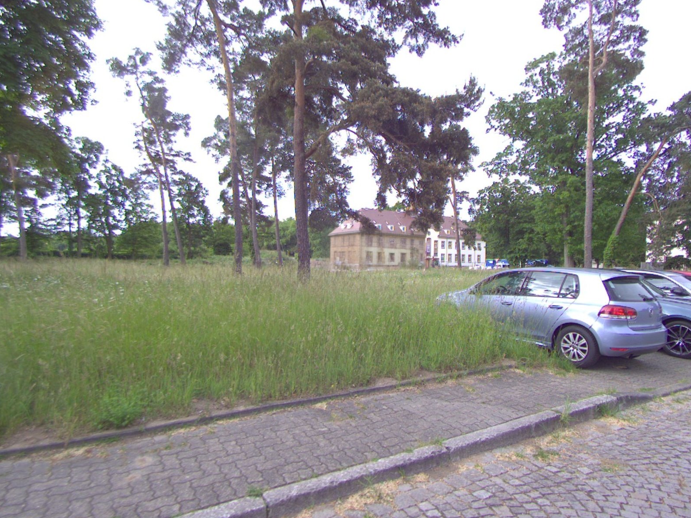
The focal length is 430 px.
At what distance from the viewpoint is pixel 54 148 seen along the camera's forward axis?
16796 mm

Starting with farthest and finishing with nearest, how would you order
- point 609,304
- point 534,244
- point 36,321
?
point 534,244
point 609,304
point 36,321

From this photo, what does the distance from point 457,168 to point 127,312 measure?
7.33 metres

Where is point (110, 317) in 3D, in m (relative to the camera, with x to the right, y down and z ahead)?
(-2.82, 0.68, 5.13)

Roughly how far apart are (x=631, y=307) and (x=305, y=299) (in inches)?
187

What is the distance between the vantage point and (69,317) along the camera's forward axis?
14.7 feet

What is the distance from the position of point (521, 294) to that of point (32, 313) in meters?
6.40

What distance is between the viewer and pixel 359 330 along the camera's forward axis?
5.57m

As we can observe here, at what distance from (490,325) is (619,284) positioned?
258 cm

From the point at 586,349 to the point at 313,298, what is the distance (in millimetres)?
4146

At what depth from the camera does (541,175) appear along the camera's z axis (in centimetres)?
5079

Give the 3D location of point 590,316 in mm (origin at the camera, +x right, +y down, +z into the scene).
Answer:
(3622, 818, 6344)

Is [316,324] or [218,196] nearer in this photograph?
[316,324]

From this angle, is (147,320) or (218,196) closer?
(147,320)

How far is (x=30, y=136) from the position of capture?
15060mm

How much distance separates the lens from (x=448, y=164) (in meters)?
9.78

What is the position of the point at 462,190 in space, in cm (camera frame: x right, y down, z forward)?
(1748, -978, 6414)

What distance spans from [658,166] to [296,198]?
49993 millimetres

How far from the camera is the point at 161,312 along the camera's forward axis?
15.5 ft

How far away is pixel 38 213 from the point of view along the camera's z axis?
79.1m

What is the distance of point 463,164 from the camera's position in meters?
9.46

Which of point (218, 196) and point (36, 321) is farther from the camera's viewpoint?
point (218, 196)

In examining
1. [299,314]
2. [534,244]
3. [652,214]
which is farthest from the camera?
[534,244]
